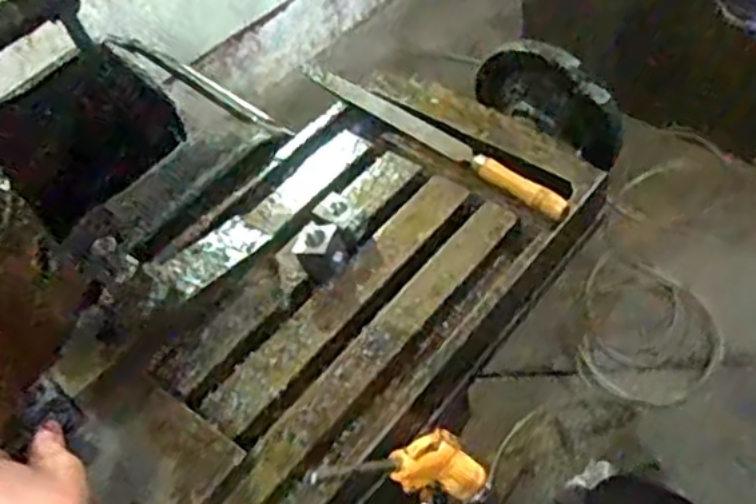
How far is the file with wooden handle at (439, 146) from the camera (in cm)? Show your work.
Edge pixels: (305, 68), (567, 213)
Actual size ≈ 24.3 cm
Size in the image = √((567 - 305)² + (213 - 68)²) = 299 px
Focal length ≈ 790 px
Distance from the camera = focal length × actual size / size in the image = 790 × 24.3 / 299 = 64.2 cm
